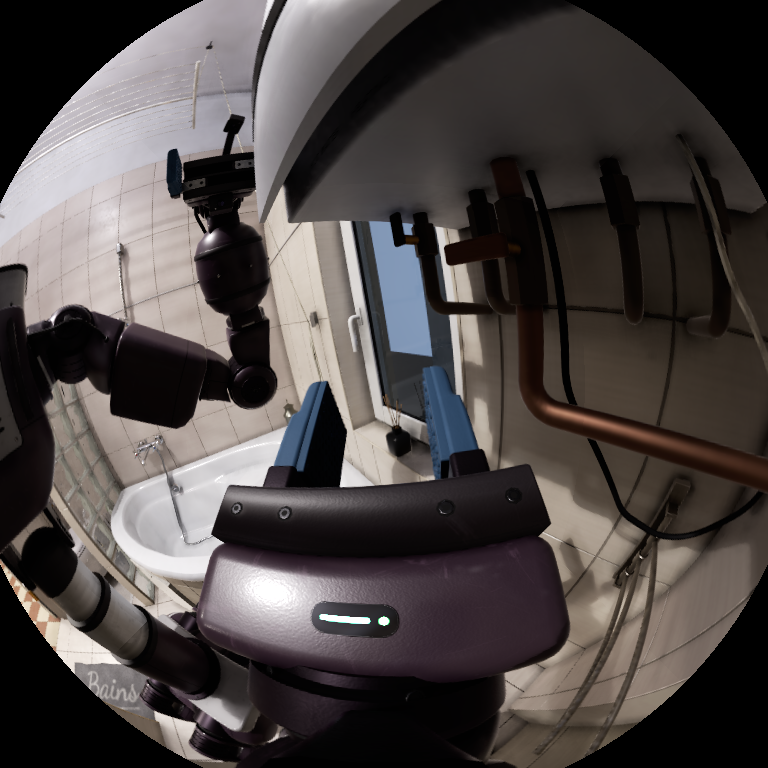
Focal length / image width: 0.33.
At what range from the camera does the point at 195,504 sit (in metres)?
1.231

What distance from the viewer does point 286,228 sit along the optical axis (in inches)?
38.74

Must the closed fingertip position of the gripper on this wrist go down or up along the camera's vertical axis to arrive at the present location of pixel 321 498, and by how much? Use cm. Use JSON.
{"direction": "down", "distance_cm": 2.2}

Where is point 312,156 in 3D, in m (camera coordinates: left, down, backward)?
(0.055, -0.175, -0.136)

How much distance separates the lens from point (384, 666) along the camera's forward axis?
0.028 m

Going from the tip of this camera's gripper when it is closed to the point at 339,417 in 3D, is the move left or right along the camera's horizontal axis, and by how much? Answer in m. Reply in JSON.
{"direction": "left", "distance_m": 0.022}

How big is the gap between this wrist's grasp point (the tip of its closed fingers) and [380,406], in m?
0.826

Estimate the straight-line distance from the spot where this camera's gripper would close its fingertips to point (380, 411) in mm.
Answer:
841

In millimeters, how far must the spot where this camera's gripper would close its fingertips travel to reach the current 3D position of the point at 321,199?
183

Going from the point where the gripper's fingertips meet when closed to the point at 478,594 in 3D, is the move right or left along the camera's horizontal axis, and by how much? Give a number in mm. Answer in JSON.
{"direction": "right", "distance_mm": 21}

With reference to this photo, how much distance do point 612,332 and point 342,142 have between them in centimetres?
33.0

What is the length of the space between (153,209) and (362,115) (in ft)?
6.184

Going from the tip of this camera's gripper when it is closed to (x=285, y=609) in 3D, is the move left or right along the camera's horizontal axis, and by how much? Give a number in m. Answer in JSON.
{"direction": "left", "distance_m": 0.021}

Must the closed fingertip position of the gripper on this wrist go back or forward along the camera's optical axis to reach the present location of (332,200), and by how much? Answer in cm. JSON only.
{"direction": "forward", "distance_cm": 5.3}

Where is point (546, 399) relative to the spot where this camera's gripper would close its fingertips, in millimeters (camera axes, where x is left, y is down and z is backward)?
(-128, 2, -40)

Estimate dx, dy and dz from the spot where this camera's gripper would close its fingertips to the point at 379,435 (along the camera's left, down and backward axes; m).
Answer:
(0.015, 0.183, -0.812)

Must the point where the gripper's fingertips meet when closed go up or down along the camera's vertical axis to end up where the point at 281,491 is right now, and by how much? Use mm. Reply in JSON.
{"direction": "down", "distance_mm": 22}

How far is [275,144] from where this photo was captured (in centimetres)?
9.7

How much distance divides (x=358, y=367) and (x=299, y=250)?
0.553 meters

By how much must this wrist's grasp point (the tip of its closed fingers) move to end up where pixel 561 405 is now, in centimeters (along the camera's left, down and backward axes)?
(-13.7, 0.7, -3.1)
